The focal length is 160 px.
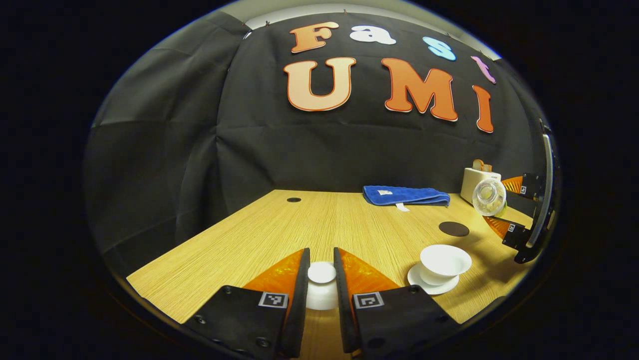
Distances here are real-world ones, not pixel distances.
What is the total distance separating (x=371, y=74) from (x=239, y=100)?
1.938 feet

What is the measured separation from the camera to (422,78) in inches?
17.18

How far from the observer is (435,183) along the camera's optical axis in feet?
2.011

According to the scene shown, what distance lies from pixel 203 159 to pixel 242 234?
416 mm

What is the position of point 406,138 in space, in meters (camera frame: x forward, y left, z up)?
(0.577, -0.362, 0.211)

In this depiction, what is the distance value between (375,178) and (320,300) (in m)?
0.647

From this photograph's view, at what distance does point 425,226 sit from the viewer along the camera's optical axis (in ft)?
1.209

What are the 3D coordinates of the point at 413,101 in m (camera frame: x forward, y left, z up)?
(0.504, -0.392, 0.390)

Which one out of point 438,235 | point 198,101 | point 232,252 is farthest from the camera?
point 198,101

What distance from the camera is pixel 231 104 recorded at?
55.3cm

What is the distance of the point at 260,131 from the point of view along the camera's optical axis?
62.4 cm

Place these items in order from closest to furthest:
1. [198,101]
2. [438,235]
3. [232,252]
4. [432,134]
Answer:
1. [232,252]
2. [438,235]
3. [198,101]
4. [432,134]

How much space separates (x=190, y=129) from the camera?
1.362ft

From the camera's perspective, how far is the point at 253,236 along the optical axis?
0.320m

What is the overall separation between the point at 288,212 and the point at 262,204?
0.120m

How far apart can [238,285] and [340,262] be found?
17.0 centimetres

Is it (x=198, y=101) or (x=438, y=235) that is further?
(x=198, y=101)

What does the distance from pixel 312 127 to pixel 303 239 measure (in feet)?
1.616

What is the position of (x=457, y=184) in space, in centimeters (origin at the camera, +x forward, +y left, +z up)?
(58.6, -68.9, -0.9)

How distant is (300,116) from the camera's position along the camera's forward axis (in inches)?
23.91

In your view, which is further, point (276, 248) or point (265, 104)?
point (265, 104)

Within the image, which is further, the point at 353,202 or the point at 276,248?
the point at 353,202

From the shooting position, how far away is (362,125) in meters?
0.595
